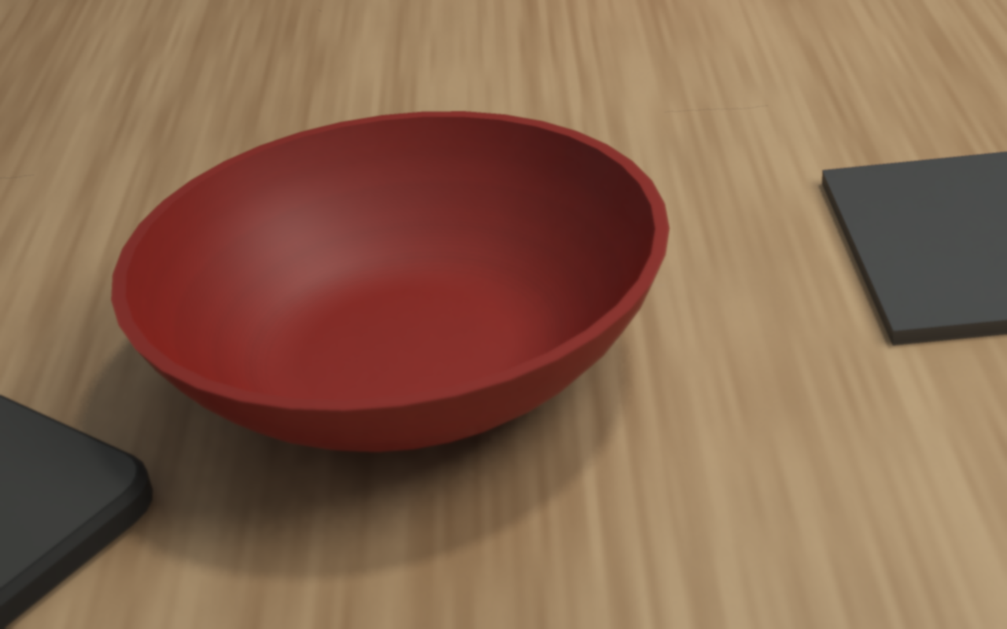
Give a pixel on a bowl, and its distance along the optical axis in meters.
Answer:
(392, 277), 0.367 meters

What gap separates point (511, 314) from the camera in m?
0.349

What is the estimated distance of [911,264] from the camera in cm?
35.1

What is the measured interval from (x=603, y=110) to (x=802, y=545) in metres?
0.185

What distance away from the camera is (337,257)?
368 millimetres

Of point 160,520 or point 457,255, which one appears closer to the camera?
point 160,520

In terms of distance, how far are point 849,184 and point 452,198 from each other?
0.099 meters

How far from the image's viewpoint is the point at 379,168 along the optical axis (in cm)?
37.4

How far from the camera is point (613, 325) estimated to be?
0.294m

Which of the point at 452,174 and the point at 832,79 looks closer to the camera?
the point at 452,174

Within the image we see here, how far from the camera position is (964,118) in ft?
1.360

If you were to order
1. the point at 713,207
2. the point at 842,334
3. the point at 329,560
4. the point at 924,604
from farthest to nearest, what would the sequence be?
the point at 713,207, the point at 842,334, the point at 329,560, the point at 924,604

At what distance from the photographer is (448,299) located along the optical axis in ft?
1.170

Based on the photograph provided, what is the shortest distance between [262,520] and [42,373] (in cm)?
8.1

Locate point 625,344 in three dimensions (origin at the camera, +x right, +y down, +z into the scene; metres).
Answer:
(0.027, 0.007, 0.343)

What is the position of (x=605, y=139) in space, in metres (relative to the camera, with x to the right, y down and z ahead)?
(0.028, -0.048, 0.423)

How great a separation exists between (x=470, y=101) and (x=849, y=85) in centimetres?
10.9

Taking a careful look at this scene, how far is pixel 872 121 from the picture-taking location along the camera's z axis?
41.8 centimetres
